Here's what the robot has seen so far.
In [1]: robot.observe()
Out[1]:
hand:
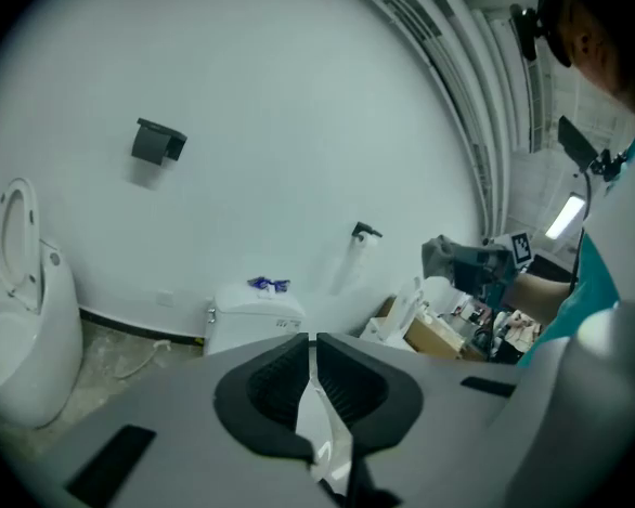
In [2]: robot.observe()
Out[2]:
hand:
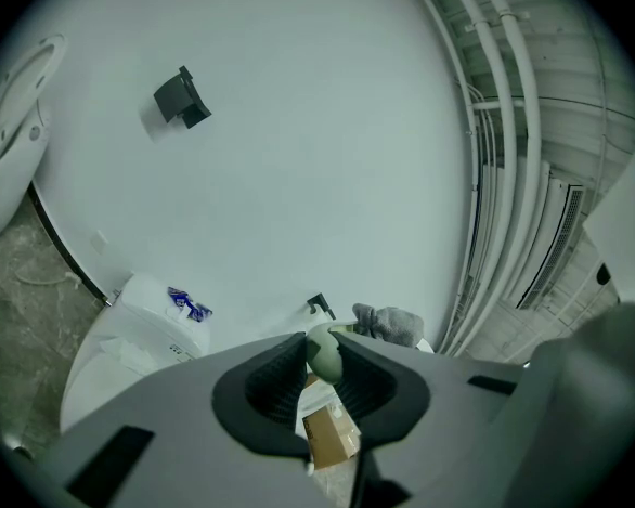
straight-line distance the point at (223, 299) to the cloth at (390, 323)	0.786 m.
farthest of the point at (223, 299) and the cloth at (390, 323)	The point at (223, 299).
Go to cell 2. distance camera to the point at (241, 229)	0.623 m.
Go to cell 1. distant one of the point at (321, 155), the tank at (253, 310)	The point at (321, 155).
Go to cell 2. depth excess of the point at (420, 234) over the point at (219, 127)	0.577 m.
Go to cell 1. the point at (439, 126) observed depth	0.999 m.
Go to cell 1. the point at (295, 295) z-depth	0.998 m.
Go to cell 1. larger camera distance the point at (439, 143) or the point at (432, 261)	The point at (439, 143).
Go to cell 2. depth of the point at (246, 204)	0.590 m.
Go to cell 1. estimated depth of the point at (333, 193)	0.840 m.
